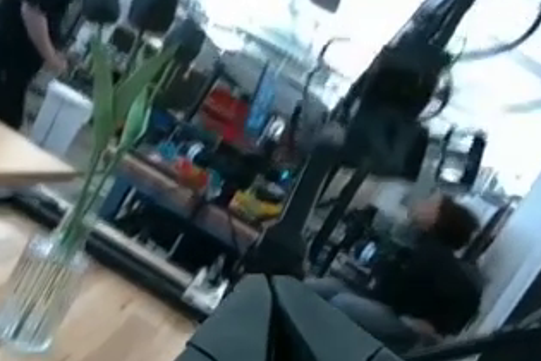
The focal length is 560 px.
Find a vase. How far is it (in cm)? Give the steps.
Location: (45, 279)
Opposite edges: (11, 350), (78, 218)
Apparent size = sqrt((78 - 11)^2 + (350 - 218)^2) = 148 px
True size: about 12.6 cm
Distance = focal length * true size / apparent size = 560 * 12.6 / 148 = 47.7 cm
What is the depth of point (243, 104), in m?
3.53
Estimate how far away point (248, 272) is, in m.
0.75
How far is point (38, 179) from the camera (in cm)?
105.7
